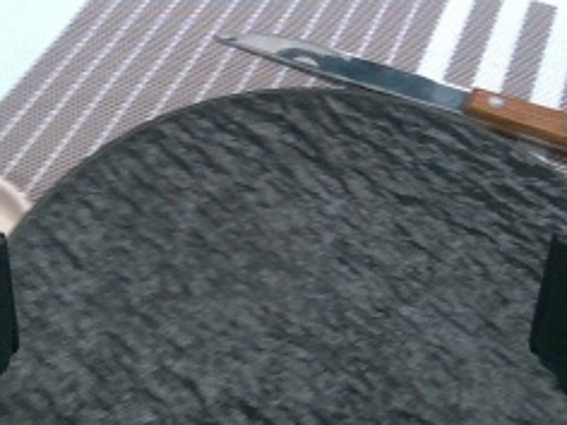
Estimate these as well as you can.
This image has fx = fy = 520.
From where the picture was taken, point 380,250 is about 17 cm away.
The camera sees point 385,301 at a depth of 16 cm.
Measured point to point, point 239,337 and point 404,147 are 8 cm apart.
